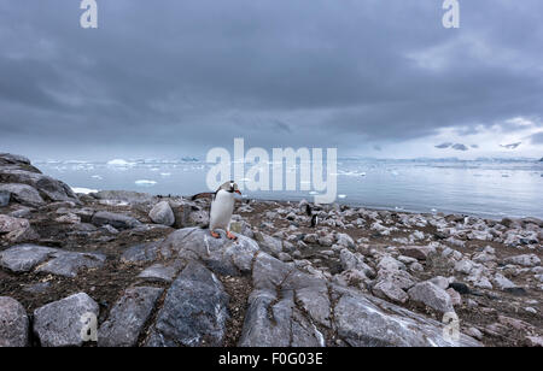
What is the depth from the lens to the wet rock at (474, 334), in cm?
450.2
